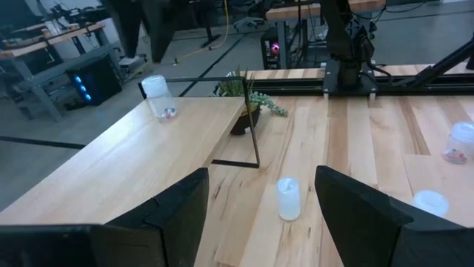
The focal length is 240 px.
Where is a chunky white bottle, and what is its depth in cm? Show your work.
Position in the image: (286, 184)
Edges: (278, 199), (299, 198)
Size in pixels = sqrt((299 - 278)^2 + (199 - 198)^2) = 21 px
True size: about 3.0 cm
Depth = focal length * true size / size in pixels = 240 * 3.0 / 21 = 34.3 cm
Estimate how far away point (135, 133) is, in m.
0.347
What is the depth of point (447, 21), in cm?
340.2
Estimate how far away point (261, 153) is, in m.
0.498
